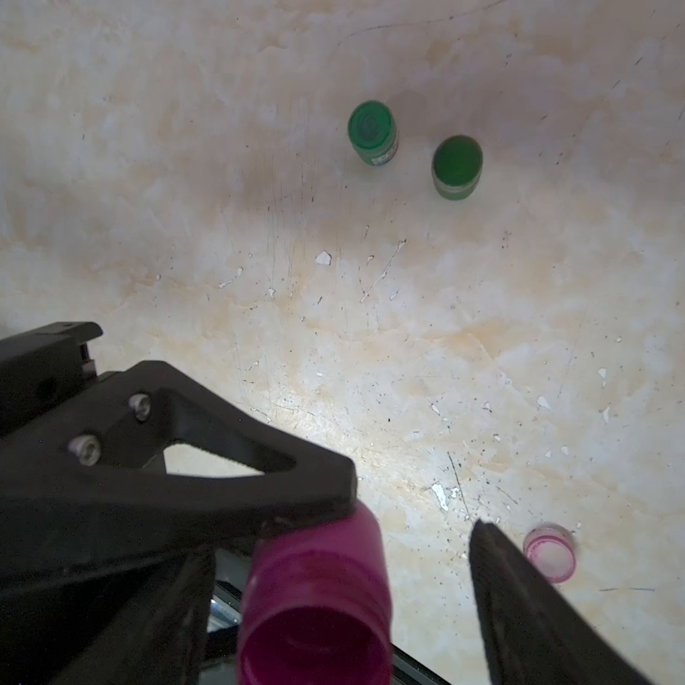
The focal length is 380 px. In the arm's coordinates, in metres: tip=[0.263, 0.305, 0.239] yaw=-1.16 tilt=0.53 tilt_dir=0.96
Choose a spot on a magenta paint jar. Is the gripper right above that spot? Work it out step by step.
Magenta paint jar: pixel (317, 597)
Spot straight below the gripper: (342, 549)
Gap right in the image ≈ 0.002 m
Gap up in the image ≈ 0.004 m
Image right, in the arm's axes = (cos(yaw), sin(yaw)) = (cos(-1.16), sin(-1.16)) = (0.399, -0.917)
Image up, in the arm's axes = (-sin(yaw), cos(yaw)) = (0.917, 0.399)
Move = gap right × image right + gap up × image up = 0.002 × (0.399, -0.917) + 0.004 × (0.917, 0.399) = (0.004, 0.000) m
Target = tip + move = (0.263, 0.305) + (0.004, 0.000) = (0.267, 0.305) m
Length of the move = √(0.004² + 0.000²) = 0.004 m
Lined up (within 0.02 m)? 0.004 < 0.02, so yes
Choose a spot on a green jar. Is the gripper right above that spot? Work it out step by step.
Green jar: pixel (370, 129)
Spot straight below the gripper: (342, 549)
Gap right in the image ≈ -0.035 m (as if seen from straight overhead; perspective puts the point's pixel right of the landing spot)
Gap up in the image ≈ 0.179 m
Image right, in the arm's axes = (cos(yaw), sin(yaw)) = (cos(-1.16), sin(-1.16)) = (0.399, -0.917)
Image up, in the arm's axes = (-sin(yaw), cos(yaw)) = (0.917, 0.399)
Move = gap right × image right + gap up × image up = -0.035 × (0.399, -0.917) + 0.179 × (0.917, 0.399) = (0.150, 0.104) m
Target = tip + move = (0.263, 0.305) + (0.150, 0.104) = (0.413, 0.409) m
Length of the move = √(0.150² + 0.104²) = 0.183 m
Lined up (within 0.02 m)? 0.183 ≥ 0.02, so no
